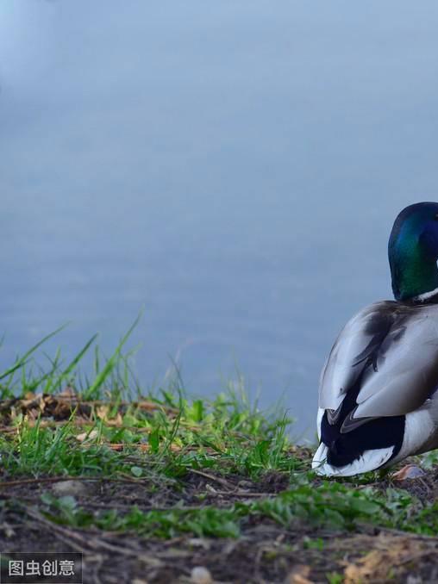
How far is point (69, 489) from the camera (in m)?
8.79
